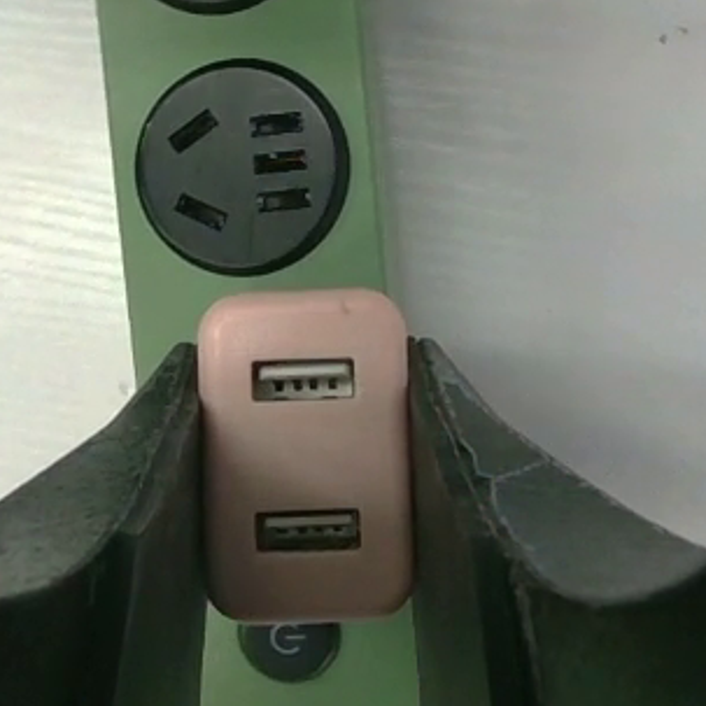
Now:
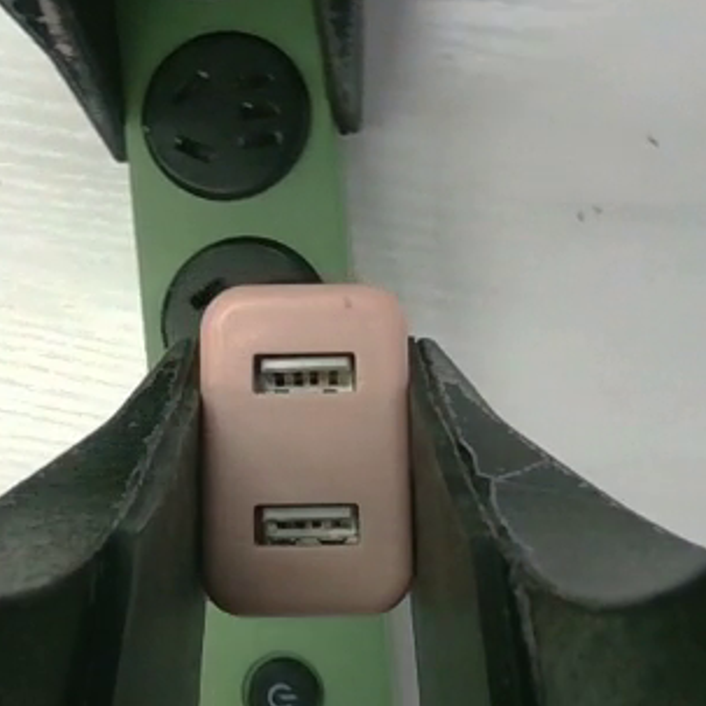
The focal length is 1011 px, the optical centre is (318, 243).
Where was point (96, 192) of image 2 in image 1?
[96, 22]
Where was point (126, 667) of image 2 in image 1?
on the gripper
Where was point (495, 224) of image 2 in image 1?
[560, 50]
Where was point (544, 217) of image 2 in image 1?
[619, 41]
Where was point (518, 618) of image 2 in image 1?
on the gripper
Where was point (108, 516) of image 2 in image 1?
on the gripper
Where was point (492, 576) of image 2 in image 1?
on the gripper
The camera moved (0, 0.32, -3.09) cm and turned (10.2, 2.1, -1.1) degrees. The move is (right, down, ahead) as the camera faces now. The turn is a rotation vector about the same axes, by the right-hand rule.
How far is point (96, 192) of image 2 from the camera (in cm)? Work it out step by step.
Same point in image 1: (96, 22)
Lens distortion: small
Without the rotation = (96, 22) rotated by (-10.2, -2.1, 1.1) degrees = (65, 200)
Shift in x = 65 - 96 = -31 px
Pixels from centre = 65 - 318 = -253 px
Depth = (focal length * move right - pixels from centre * move ahead) / shift = (1011 * 0 - (-253) * (-3.09)) / (-31) = (0 - 781.77) / (-31) = -781.77 / (-31) = 25.2 cm
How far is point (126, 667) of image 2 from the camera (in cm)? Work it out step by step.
Same point in image 1: it moves with the camera, so can't triangulate
Depth ~ 7.3 cm
